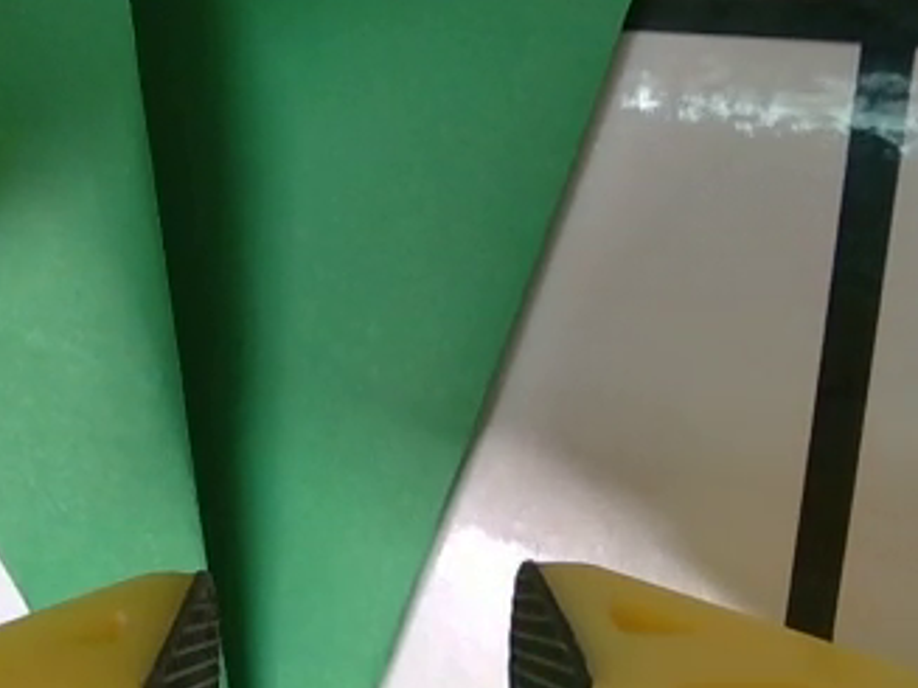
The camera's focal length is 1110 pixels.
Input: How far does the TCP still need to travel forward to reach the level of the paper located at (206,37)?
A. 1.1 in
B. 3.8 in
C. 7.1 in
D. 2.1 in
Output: D
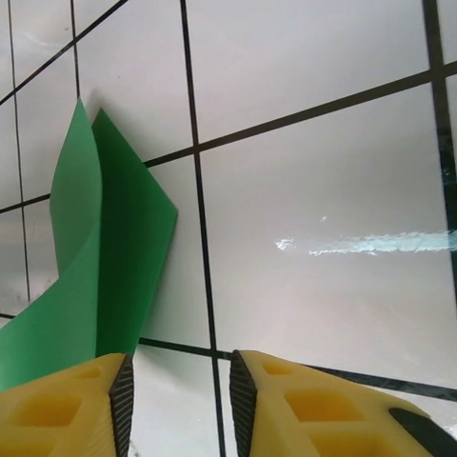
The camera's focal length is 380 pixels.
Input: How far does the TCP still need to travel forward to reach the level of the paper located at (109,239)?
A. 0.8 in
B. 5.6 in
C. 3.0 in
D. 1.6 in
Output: B
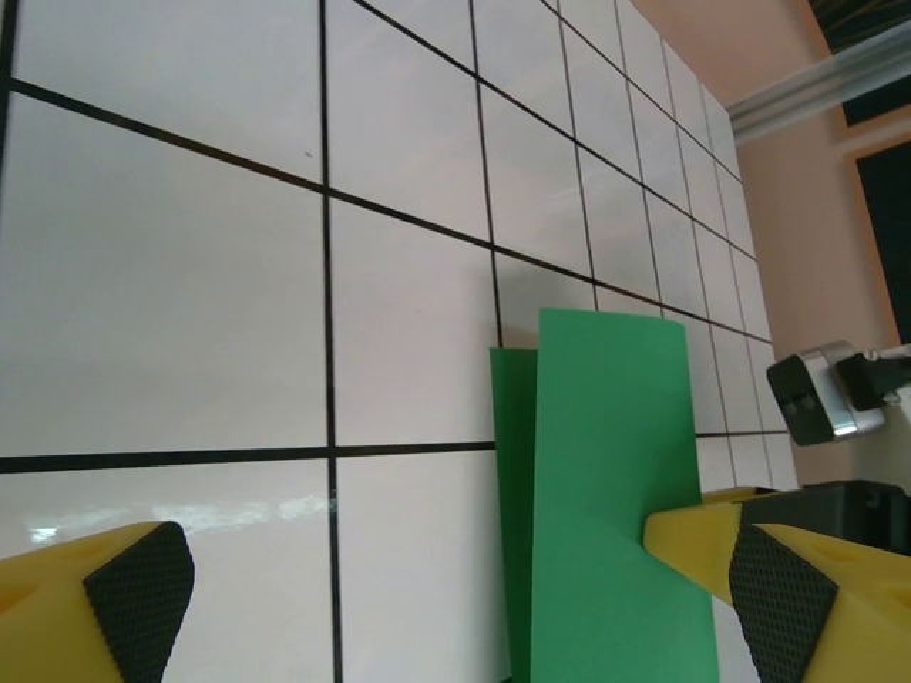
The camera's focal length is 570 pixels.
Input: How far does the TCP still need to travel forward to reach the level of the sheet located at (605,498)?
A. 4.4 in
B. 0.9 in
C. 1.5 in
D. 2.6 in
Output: A
